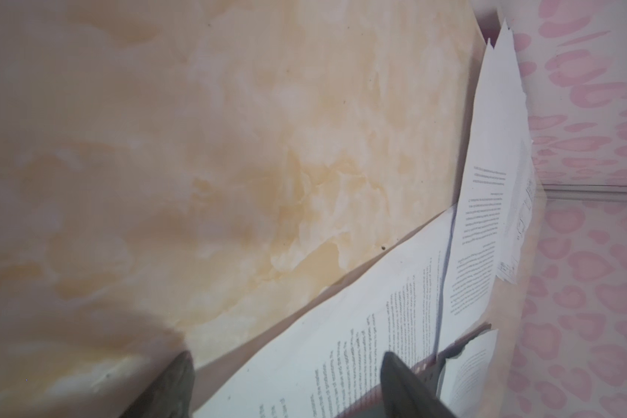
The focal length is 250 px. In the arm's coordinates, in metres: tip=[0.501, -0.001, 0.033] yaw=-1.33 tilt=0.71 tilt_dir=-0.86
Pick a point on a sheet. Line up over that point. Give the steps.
Sheet: pixel (310, 377)
Spot straight below the gripper: (249, 335)
Offset right in the picture: about 0.039 m
Offset up in the picture: about -0.041 m
Picture right, in the arm's axes = (cos(yaw), sin(yaw)) = (cos(-1.33), sin(-1.33)) = (0.238, -0.971)
Picture up, in the arm's axes = (-sin(yaw), cos(yaw)) = (0.971, 0.238)
Move = offset right * picture right + offset up * picture up = 0.039 * (0.238, -0.971) + (-0.041) * (0.971, 0.238) = (-0.031, -0.048) m
New position = tip + move = (0.501, -0.001) + (-0.031, -0.048) = (0.470, -0.049) m
Length of the move = sqrt((-0.031)^2 + (-0.048)^2) = 0.057 m
Lined up to begin with (within 0.02 m)? 0.057 >= 0.02, so no
